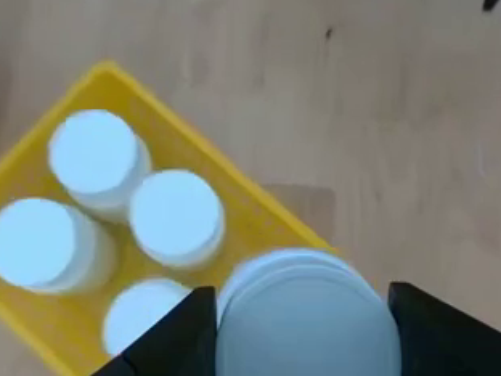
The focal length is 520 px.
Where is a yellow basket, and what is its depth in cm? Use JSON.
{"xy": [58, 320], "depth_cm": 23.8}
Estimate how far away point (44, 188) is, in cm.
23.7
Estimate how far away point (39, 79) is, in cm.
29.2
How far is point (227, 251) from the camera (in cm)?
27.4
